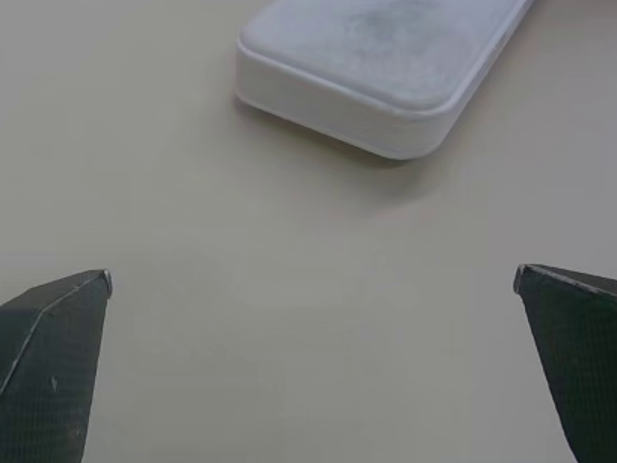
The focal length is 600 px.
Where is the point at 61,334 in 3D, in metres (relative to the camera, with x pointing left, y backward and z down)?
(0.032, -0.075, 0.013)

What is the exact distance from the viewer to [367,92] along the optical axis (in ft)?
0.57

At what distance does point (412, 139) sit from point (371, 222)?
1.06 inches

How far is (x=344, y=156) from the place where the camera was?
19.8cm

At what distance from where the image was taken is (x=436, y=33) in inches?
7.58

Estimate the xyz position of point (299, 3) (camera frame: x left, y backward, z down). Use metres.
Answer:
(0.003, -0.195, -0.074)

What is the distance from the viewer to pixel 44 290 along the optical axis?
0.277 feet

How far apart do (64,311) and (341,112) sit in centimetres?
12.0

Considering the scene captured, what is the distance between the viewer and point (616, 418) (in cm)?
7.8

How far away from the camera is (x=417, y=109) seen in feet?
0.56

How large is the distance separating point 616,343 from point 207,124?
14.9cm

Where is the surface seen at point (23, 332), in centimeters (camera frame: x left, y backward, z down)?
(3.3, -6.6, 1.2)

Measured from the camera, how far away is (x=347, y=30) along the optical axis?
18.8 cm

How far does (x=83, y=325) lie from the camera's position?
0.09 metres

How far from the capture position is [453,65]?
0.601 feet
